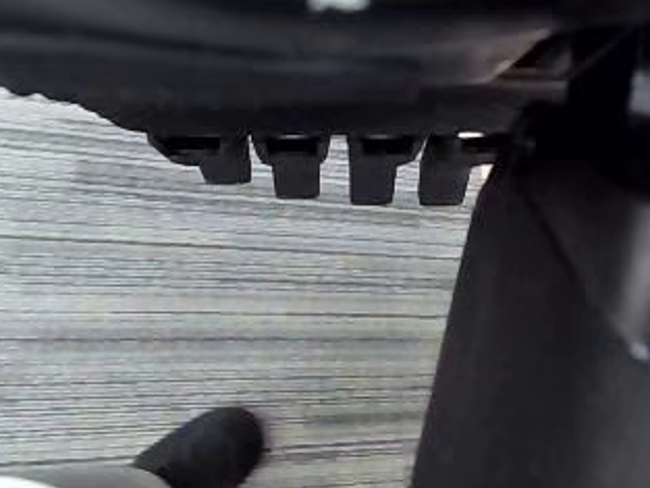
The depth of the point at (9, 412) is 504 mm.
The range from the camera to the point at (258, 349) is 570 mm.
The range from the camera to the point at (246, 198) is 597 mm.
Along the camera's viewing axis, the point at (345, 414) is 581 mm out.
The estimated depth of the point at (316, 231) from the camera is 610 mm.
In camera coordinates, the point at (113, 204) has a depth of 560 mm.
